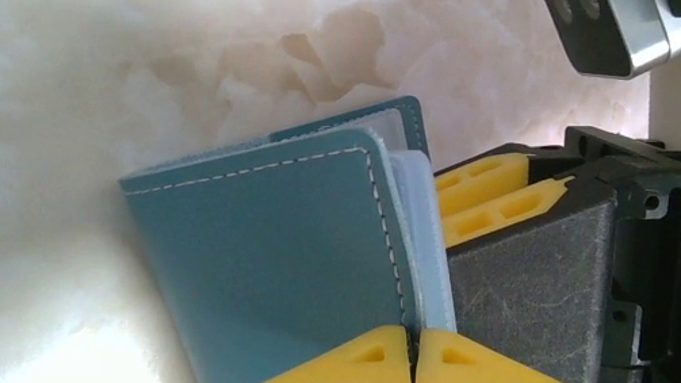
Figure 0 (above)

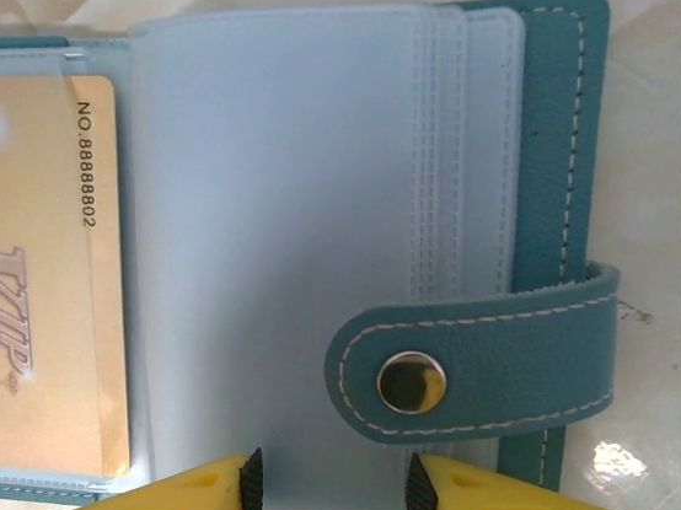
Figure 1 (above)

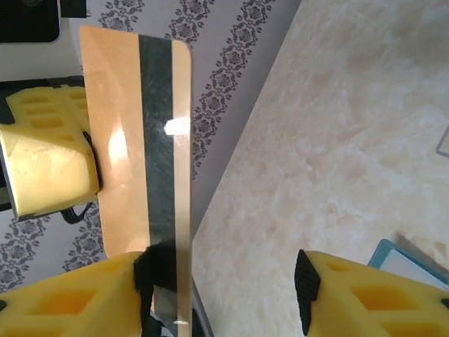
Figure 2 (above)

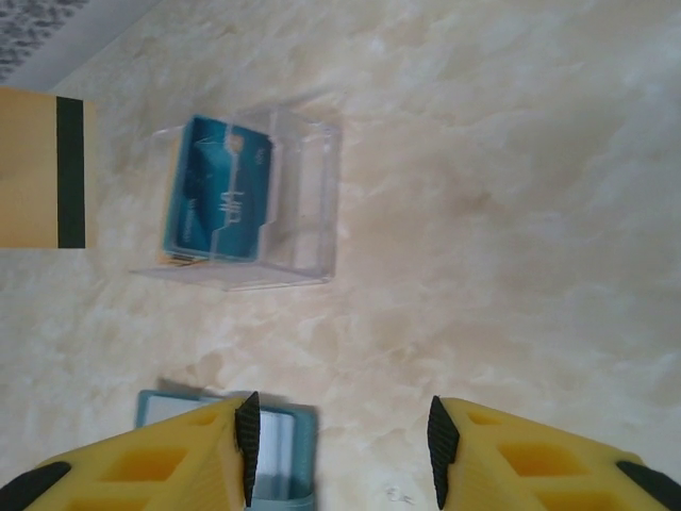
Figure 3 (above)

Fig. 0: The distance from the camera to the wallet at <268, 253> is 9.7 cm.
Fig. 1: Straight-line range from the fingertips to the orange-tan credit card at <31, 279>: 7.6 cm.
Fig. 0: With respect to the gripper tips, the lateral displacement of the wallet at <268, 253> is 2.7 cm to the left.
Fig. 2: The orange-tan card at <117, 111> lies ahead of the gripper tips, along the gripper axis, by 1.7 cm.
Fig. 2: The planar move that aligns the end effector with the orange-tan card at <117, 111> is 3.0 cm to the left and 4.2 cm up.
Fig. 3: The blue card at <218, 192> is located 19.9 cm from the end effector's fingertips.
